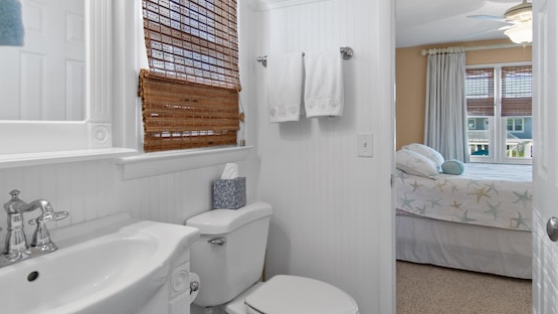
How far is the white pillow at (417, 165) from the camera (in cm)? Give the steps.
Edges: (395, 159), (438, 169)
Physical size ~ 39.8 cm
Size in pixels = sqrt((438 - 395)**2 + (169 - 159)**2) = 44 px
Focal length ~ 350 px
Depth = focal length * physical size / size in pixels = 350 * 39.8 / 44 = 316.6 cm
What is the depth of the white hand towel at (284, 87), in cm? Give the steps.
Edges: (284, 53), (284, 122)
Physical size ~ 35.6 cm
Size in pixels = 122 - 53 = 69 px
Depth = focal length * physical size / size in pixels = 350 * 35.6 / 69 = 180.6 cm
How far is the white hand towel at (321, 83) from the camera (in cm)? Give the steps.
Edges: (323, 51), (323, 116)
Physical size ~ 32.1 cm
Size in pixels = 116 - 51 = 65 px
Depth = focal length * physical size / size in pixels = 350 * 32.1 / 65 = 172.8 cm
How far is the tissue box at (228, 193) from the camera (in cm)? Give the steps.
Edges: (211, 192), (246, 192)
Physical size ~ 16.3 cm
Size in pixels = 246 - 211 = 35 px
Depth = focal length * physical size / size in pixels = 350 * 16.3 / 35 = 163.0 cm
